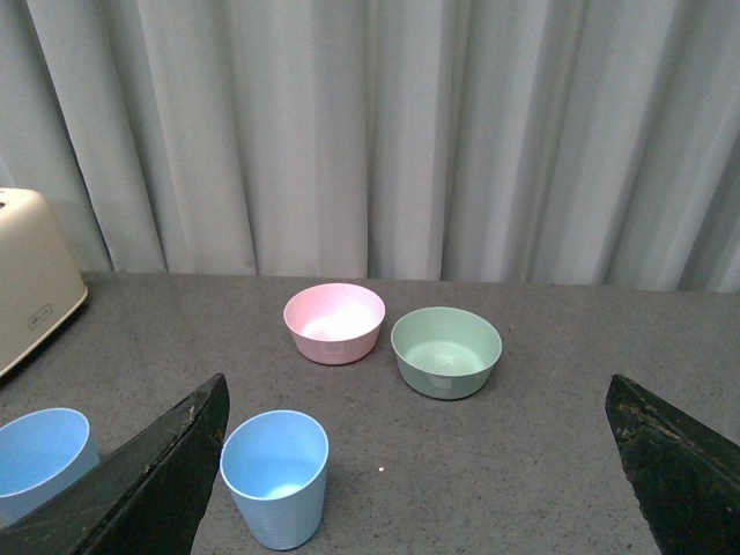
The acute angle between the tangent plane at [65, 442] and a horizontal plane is 75 degrees.
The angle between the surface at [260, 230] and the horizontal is 88 degrees.
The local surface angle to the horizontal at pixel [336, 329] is 9 degrees.
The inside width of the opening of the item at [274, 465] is 0.072 meters.
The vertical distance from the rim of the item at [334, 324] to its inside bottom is 0.042 meters.
